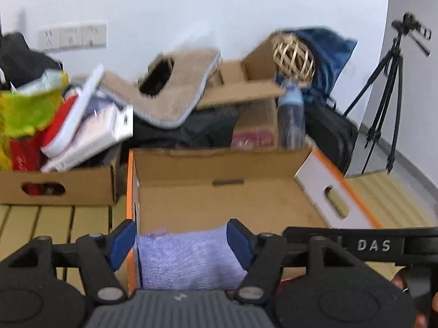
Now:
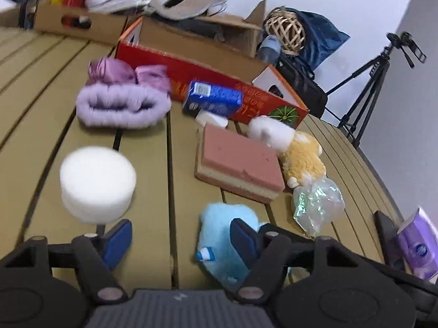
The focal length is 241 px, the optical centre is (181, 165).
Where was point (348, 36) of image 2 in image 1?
[355, 42]
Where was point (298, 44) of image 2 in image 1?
[308, 71]
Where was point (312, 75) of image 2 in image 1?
[333, 103]
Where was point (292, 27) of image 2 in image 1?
[297, 52]
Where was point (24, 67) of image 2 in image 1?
hidden
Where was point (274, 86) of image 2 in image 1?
[330, 189]
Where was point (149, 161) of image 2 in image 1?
out of view
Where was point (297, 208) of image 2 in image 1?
out of view
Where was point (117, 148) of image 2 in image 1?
out of view
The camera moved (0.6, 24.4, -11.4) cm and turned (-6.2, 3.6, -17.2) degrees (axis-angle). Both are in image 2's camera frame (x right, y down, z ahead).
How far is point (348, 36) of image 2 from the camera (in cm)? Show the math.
Same point in image 1: (355, 42)
Lens distortion: too large to triangulate
Estimated depth ≈ 76.4 cm
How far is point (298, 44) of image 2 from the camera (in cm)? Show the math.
Same point in image 1: (308, 71)
Lens distortion: too large to triangulate
Estimated depth ≈ 83.3 cm
